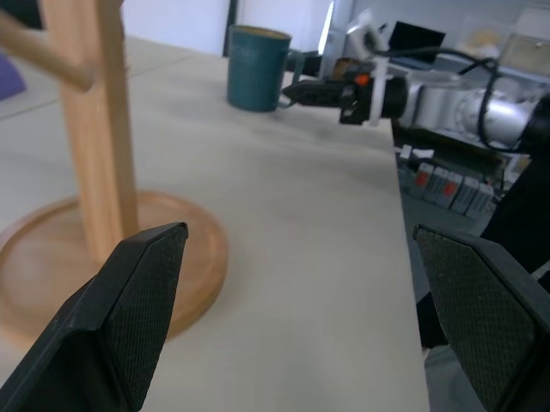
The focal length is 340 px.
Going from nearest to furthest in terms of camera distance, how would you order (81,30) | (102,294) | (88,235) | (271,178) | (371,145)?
1. (102,294)
2. (81,30)
3. (88,235)
4. (271,178)
5. (371,145)

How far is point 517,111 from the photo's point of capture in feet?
1.14

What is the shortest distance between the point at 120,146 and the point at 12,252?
0.09 metres

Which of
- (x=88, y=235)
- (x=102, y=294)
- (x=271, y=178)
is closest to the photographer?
(x=102, y=294)

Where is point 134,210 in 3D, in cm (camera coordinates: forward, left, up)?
(17.9, 7.4, -0.2)

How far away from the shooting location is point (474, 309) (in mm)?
73

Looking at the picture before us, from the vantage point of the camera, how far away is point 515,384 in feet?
0.20

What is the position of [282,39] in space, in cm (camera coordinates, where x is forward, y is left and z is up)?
(42.7, -0.9, 21.2)

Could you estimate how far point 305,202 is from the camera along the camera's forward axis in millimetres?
297

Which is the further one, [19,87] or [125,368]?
[19,87]

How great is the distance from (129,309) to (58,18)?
11.2 centimetres

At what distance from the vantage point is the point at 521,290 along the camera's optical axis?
0.06 meters

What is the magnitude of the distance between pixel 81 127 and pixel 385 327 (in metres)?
0.19

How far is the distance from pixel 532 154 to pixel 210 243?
37.0 centimetres

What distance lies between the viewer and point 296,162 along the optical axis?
1.170 feet

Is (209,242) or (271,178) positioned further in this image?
(271,178)

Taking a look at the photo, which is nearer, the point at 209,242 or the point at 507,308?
the point at 507,308

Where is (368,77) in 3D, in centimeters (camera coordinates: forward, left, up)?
(38.0, -10.4, 14.6)

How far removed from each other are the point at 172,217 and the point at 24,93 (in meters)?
0.31

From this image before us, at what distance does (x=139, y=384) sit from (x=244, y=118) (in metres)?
0.40

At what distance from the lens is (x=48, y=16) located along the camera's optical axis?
118mm

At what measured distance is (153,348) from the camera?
0.08 m

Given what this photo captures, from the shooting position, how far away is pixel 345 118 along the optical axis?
1.338ft
